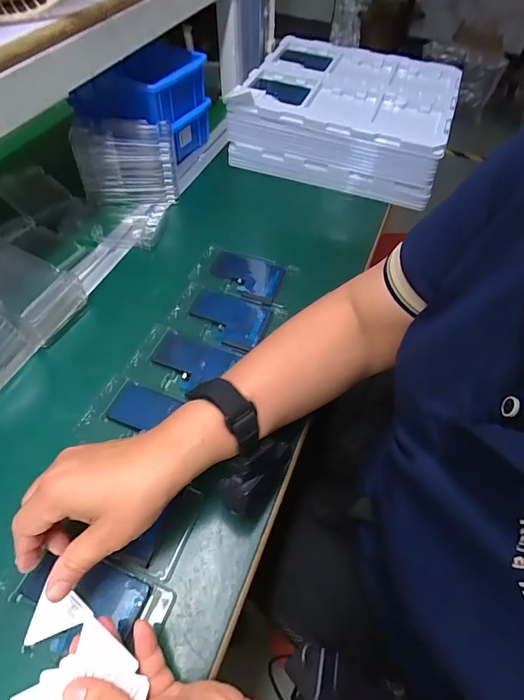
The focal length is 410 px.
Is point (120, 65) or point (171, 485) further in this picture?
point (120, 65)

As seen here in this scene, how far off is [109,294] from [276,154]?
34.4 cm

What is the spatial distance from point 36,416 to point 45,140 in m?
0.427

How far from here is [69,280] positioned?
447 millimetres

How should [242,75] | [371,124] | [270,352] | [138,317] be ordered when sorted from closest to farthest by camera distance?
[270,352] < [138,317] < [371,124] < [242,75]

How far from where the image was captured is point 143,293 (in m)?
0.512

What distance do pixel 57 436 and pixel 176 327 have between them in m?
0.164

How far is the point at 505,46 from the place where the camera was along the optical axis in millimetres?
2038

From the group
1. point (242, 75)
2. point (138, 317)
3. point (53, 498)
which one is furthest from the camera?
point (242, 75)

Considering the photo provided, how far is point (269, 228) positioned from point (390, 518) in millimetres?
476

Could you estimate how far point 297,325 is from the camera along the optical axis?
355 millimetres

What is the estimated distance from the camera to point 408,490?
0.282 m

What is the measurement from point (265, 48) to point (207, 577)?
2.746 ft

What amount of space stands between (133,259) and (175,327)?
0.139 metres

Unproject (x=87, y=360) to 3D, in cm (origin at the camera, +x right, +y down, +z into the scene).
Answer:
(-19.1, 1.2, 44.3)

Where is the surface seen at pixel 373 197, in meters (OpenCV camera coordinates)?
(0.171, -0.234, 0.625)

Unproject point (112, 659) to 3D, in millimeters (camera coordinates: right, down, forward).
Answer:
(-95, 196, 258)

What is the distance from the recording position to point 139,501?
26.8 cm

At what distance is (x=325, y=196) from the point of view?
2.116 feet

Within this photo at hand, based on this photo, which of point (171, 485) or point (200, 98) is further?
point (200, 98)

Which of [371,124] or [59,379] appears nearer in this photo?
[59,379]

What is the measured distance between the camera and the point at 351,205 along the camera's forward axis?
0.640m

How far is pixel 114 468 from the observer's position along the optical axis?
0.884 feet
